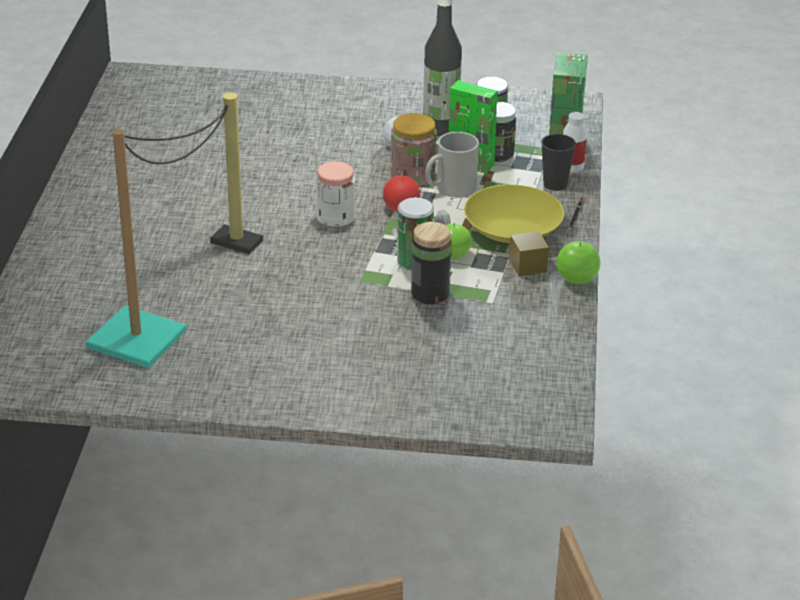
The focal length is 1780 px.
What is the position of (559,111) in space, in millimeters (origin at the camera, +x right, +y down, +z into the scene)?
(319, -377, 3566)

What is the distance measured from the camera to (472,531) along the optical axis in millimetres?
3731

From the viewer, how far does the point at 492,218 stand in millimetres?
3411

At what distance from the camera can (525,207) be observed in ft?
11.26

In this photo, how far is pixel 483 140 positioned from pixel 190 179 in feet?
1.92

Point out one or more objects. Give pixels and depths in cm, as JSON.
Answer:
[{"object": "box", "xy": [567, 89], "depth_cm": 353.5}, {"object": "jar", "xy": [431, 263], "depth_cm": 312.6}]

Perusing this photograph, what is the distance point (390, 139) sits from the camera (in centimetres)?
359.1

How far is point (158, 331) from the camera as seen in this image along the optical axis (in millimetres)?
3085

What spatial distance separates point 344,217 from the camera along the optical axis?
337.3cm

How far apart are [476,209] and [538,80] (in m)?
2.02

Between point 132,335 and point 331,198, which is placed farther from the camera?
point 331,198

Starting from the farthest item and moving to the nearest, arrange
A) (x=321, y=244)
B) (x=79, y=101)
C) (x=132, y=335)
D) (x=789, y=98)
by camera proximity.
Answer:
(x=789, y=98)
(x=79, y=101)
(x=321, y=244)
(x=132, y=335)

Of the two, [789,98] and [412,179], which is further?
[789,98]

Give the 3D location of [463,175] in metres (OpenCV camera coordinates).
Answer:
(0.123, -0.241, 3.450)

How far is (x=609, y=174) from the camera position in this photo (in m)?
4.91

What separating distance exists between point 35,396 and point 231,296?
0.42 m

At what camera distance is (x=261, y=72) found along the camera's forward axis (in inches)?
153.05

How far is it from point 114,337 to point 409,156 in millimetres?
731
